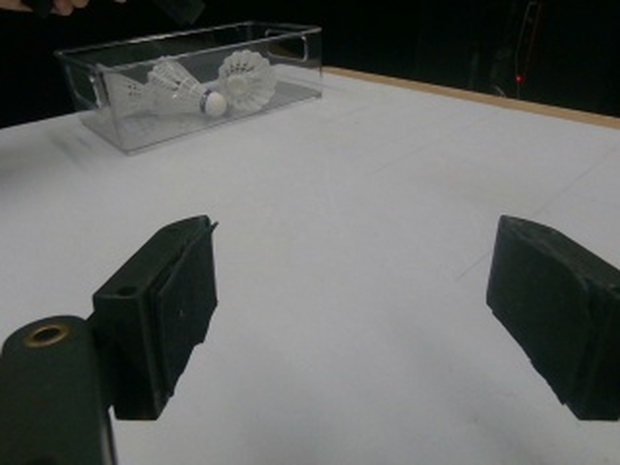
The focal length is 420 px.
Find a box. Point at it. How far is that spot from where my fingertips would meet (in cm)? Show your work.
Where the fingertips would meet: at (352, 257), depth ≈ 11.2 cm
Box: at (163, 86), depth ≈ 38.4 cm
Ahead = object depth - fingertip depth = 38.4 - 11.2 = 27.2 cm
Right of the fingertips ≈ -15.1 cm
Down from the fingertips ≈ -14.0 cm
Distance = sqrt(ahead^2 + right^2 + down^2) = sqrt(27.2^2 + (-15.1)^2 + (-14.0)^2) = 34.1 cm
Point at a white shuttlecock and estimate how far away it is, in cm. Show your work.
Position in the image: (247, 78)
Edges: (248, 51), (248, 109)
Apparent span = 109 - 51 = 58 px
Actual span ≈ 5.8 cm
Distance from the camera = focal length * actual span / apparent span = 420 * 5.8 / 58 = 42.0 cm
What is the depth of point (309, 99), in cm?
50.2
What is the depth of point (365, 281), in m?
0.223
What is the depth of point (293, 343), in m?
0.190
